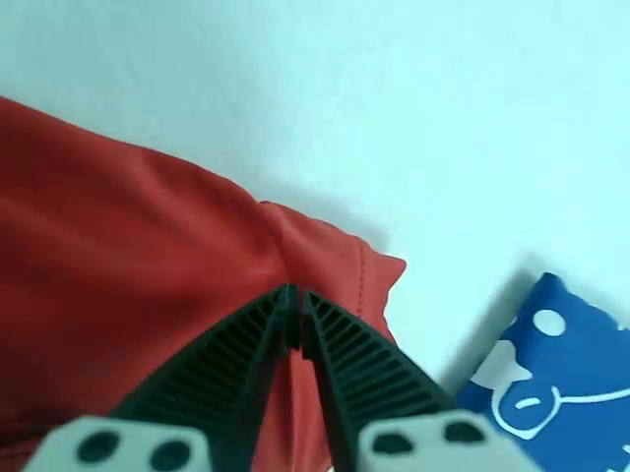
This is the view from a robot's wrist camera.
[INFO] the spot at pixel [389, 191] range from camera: 17.6 centimeters
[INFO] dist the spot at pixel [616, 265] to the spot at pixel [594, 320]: 3.3 centimeters
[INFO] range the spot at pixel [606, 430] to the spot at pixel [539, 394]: 3.7 centimeters
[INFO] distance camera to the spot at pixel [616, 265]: 19.0 centimeters
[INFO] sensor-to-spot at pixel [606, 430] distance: 18.1 centimeters
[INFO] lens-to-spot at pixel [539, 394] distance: 17.3 centimeters
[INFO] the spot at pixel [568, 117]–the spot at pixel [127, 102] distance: 16.9 centimeters
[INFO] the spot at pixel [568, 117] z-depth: 17.7 centimeters
